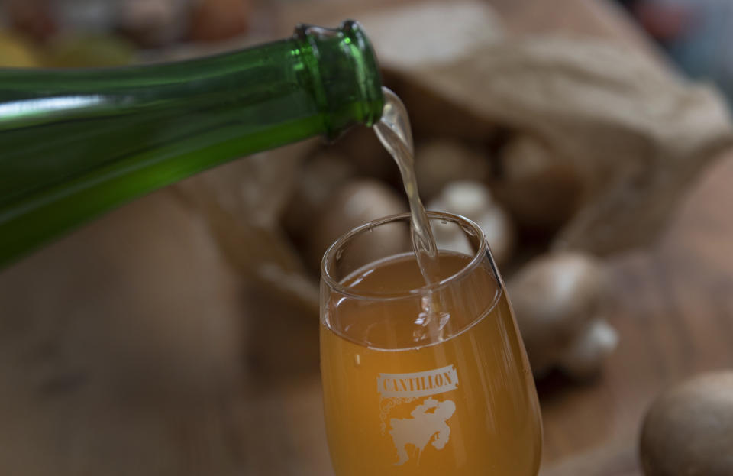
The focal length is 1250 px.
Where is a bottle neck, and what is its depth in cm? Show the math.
Pixel: (342, 75)
Edges: (325, 29), (359, 122)
Size in pixels = √((359 − 325)² + (122 − 29)²) = 99 px
Physical size ≈ 3.0 cm
Depth = focal length × physical size ÷ size in pixels = 1250 × 3.0 ÷ 99 = 37.9 cm
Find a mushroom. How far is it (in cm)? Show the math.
Pixel: (563, 313)
Edges: (548, 255), (579, 377)
Size in pixels = √((579 − 548)² + (377 − 255)²) = 126 px
Physical size ≈ 5.1 cm
Depth = focal length × physical size ÷ size in pixels = 1250 × 5.1 ÷ 126 = 50.6 cm
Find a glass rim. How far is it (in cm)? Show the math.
Pixel: (408, 292)
Edges: (321, 272), (487, 244)
Size in pixels = √((487 − 321)² + (272 − 244)²) = 168 px
Physical size ≈ 5.0 cm
Depth = focal length × physical size ÷ size in pixels = 1250 × 5.0 ÷ 168 = 37.2 cm
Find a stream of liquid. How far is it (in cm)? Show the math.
Pixel: (405, 161)
Edges: (385, 88), (427, 303)
Size in pixels = √((427 − 385)² + (303 − 88)²) = 219 px
Physical size ≈ 6.7 cm
Depth = focal length × physical size ÷ size in pixels = 1250 × 6.7 ÷ 219 = 38.2 cm
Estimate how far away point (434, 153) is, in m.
0.644
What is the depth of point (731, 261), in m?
0.600
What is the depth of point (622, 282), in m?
0.603
